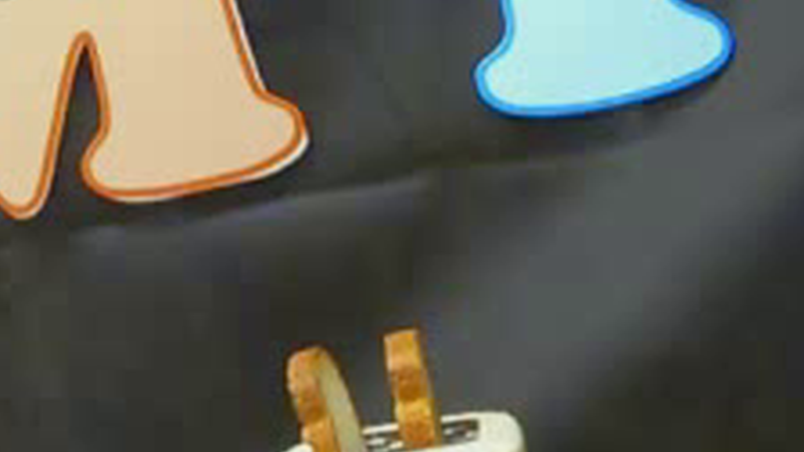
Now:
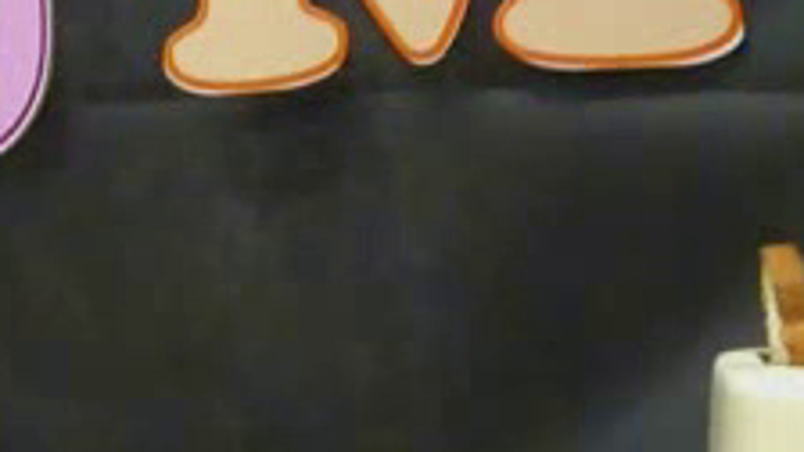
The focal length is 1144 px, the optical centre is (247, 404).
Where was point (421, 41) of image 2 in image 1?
[20, 196]
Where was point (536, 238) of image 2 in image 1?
[145, 357]
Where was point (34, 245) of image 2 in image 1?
out of view
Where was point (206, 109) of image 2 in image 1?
out of view
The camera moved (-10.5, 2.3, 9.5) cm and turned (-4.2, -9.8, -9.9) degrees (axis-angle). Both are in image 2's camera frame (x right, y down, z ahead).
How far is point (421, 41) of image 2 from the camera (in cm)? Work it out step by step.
In image 1: (20, 196)
Lens distortion: too large to triangulate
Estimated depth ≈ 71.0 cm
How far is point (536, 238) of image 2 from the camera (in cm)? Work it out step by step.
In image 1: (145, 357)
Lens distortion: too large to triangulate
Estimated depth ≈ 70.1 cm
